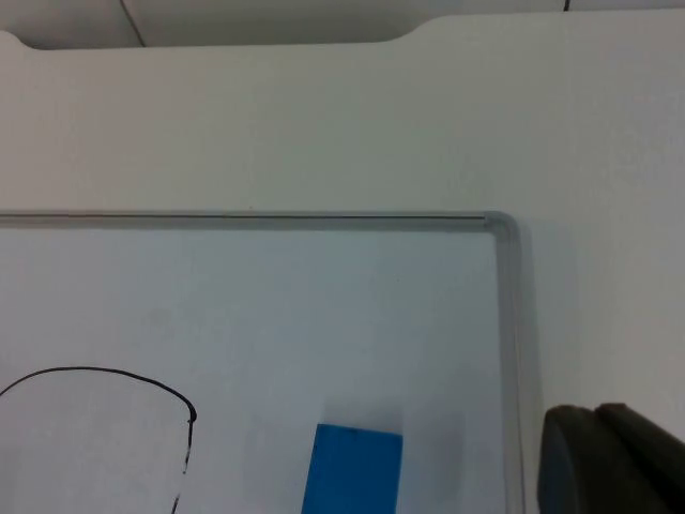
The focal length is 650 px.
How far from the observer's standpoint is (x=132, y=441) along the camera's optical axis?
432mm

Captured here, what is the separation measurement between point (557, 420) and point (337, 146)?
44.2cm

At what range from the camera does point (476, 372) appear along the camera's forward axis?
42.8 cm

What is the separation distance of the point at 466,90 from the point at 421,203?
0.389ft

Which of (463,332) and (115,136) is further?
(115,136)

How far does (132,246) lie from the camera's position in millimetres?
504

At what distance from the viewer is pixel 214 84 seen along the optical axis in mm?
582

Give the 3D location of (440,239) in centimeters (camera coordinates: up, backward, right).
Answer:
(2.6, -47.7, 7.3)

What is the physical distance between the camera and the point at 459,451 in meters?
0.406

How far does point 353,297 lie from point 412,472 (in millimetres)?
127

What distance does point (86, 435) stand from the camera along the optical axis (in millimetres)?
438

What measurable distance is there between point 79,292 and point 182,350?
9.8cm

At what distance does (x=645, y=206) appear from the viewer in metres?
0.475

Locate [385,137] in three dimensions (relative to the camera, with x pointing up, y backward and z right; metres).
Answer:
(0.112, -0.532, 0.036)

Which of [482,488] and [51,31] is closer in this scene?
[482,488]

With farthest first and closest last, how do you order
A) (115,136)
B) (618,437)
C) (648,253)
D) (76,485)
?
(115,136) → (648,253) → (76,485) → (618,437)

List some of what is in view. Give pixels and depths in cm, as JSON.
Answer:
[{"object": "blue cube", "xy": [352, 469], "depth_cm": 35.6}]

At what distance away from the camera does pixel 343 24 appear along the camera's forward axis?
23.88 inches
